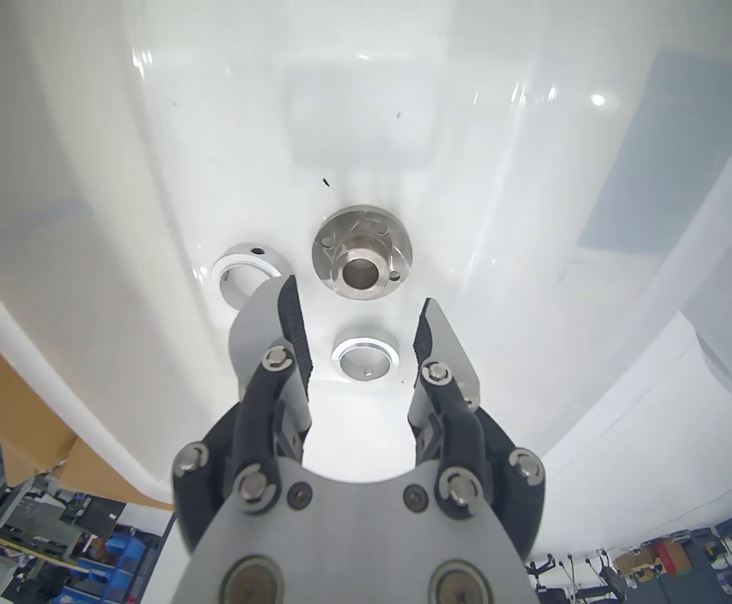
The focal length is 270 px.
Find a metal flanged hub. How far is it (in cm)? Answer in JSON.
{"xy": [362, 248], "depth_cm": 13.2}
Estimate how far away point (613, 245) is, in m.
0.145
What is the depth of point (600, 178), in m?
0.126
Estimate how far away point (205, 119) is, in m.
0.123
